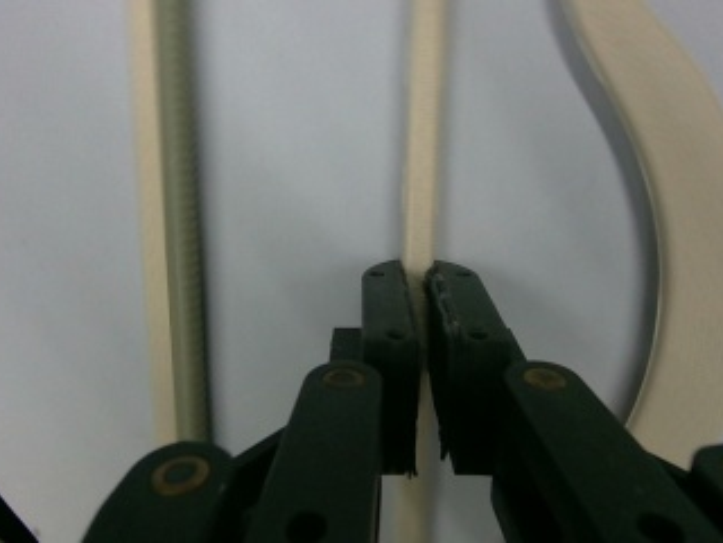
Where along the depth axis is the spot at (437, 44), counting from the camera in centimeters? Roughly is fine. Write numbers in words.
nine centimetres
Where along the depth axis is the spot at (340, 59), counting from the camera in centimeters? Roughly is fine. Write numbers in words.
eleven centimetres
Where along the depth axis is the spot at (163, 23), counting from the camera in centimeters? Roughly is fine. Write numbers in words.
nine centimetres
